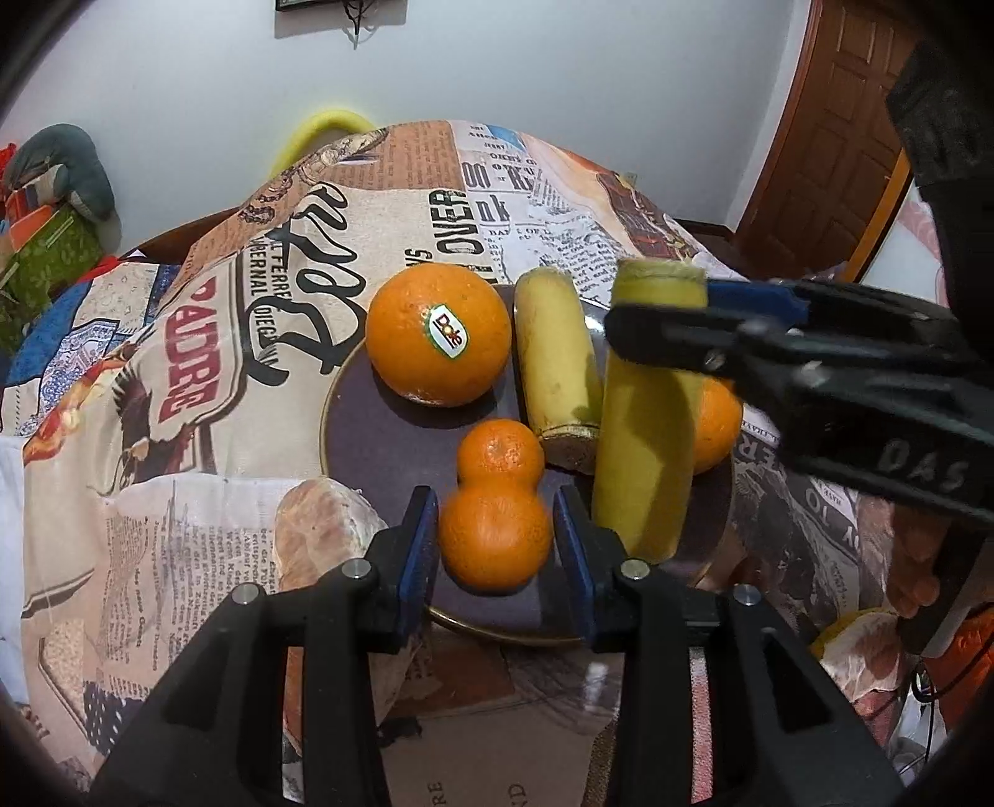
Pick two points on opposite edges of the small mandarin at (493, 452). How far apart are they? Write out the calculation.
True size ~ 3.2 cm
Edge pixels: (458, 451), (543, 454)
Apparent size = sqrt((543 - 458)**2 + (454 - 451)**2) = 85 px
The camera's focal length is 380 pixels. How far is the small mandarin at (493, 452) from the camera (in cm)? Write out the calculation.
Distance = focal length * true size / apparent size = 380 * 3.2 / 85 = 14.3 cm
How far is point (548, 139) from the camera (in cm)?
122.7
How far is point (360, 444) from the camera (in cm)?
15.1
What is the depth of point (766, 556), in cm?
14.0
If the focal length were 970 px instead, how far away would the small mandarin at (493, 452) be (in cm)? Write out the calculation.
Distance = focal length * true size / apparent size = 970 * 3.2 / 85 = 36.5 cm
